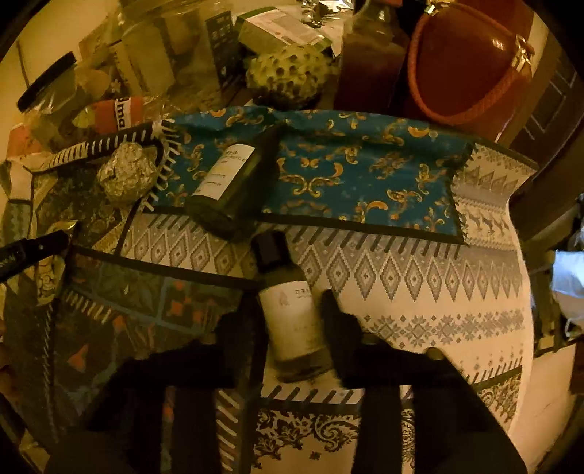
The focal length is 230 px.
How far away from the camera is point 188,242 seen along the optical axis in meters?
0.136

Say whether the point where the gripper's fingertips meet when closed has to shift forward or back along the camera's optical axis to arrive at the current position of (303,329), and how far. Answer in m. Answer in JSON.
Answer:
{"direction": "back", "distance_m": 0.034}

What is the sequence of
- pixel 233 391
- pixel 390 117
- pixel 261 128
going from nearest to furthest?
pixel 233 391 < pixel 390 117 < pixel 261 128

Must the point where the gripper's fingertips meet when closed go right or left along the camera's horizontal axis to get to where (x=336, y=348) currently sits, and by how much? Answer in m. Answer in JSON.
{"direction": "right", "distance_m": 0.018}

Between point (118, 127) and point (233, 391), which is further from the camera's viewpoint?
point (118, 127)

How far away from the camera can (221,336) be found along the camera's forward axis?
7.8 cm

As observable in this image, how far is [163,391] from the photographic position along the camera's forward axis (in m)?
0.054

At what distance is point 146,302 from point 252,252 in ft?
0.255

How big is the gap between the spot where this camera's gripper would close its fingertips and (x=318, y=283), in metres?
0.022

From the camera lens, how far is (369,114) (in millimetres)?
130

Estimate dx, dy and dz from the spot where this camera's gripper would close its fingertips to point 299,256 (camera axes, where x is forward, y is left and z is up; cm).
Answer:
(0.2, -0.7, 2.7)

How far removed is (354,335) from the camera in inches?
3.14

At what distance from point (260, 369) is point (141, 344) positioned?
7.8 cm

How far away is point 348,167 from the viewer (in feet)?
0.508

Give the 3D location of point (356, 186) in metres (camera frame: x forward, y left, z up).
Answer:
(0.149, -0.049, 0.038)

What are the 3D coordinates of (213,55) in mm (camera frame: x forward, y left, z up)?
(143, 66, 168)

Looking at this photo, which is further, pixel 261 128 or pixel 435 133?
pixel 261 128

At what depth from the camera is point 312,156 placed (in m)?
0.159

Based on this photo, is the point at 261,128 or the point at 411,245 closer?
the point at 411,245

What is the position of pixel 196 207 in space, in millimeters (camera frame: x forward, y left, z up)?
(109, 46, 18)

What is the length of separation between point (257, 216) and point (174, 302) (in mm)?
75

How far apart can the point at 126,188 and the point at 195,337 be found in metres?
0.115

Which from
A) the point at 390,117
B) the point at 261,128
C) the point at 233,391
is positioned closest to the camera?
the point at 233,391

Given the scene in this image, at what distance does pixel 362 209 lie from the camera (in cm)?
14.2

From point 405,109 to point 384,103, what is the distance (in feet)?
0.067

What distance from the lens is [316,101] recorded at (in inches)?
7.20

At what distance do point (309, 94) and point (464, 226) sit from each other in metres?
0.167
